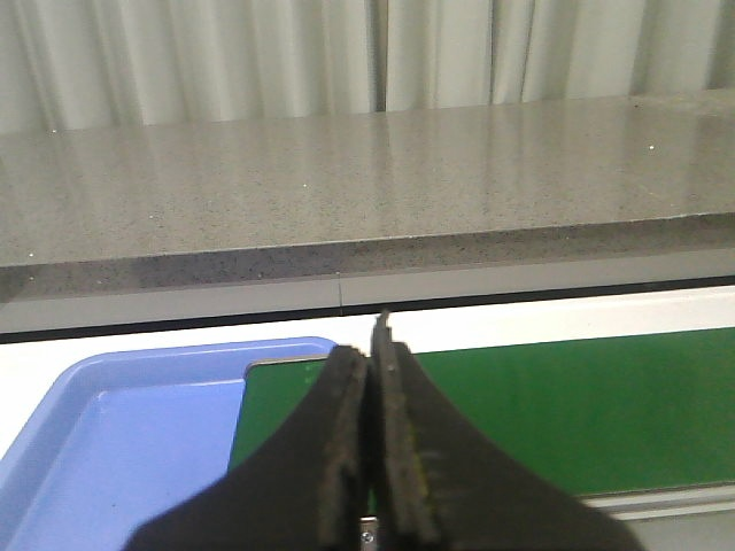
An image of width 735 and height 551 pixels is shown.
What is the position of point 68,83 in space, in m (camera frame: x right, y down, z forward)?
(-0.582, -0.324, 1.102)

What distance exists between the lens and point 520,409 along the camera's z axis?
394 mm

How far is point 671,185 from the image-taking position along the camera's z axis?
68.6 centimetres

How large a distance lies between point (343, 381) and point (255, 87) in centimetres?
113.7

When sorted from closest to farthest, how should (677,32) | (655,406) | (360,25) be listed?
1. (655,406)
2. (360,25)
3. (677,32)

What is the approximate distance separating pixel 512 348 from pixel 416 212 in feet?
0.811

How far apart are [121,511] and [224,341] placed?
0.697 ft

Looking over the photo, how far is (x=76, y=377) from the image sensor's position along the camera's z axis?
0.516 metres

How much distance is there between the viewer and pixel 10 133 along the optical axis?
115.2 centimetres

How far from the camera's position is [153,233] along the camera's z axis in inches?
25.33

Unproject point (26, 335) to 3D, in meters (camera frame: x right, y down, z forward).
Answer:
(-0.379, 0.095, 0.630)

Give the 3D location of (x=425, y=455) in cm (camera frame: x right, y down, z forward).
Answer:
(0.7, 2.7, 7.4)

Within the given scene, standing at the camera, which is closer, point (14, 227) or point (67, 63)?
point (14, 227)

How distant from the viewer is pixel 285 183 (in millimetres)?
785

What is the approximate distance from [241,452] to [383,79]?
92.0 cm

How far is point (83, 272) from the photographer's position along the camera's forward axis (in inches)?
23.45

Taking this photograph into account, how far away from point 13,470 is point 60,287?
0.231m

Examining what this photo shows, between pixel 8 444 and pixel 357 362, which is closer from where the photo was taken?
pixel 357 362

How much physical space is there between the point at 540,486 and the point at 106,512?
0.440m

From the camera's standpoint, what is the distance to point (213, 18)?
3.436 feet

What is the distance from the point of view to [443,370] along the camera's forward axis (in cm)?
43.6

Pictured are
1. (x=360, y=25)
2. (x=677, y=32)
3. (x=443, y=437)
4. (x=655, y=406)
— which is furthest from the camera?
(x=677, y=32)
